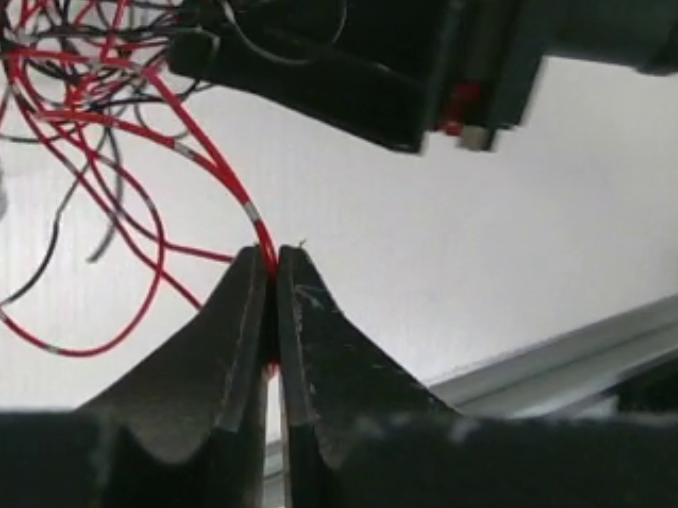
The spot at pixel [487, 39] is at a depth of 0.208 m.
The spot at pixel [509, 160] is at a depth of 0.431 m.
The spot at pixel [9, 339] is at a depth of 0.294 m.
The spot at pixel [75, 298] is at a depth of 0.305 m.
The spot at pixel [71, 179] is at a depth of 0.289 m.
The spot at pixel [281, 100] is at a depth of 0.241 m.
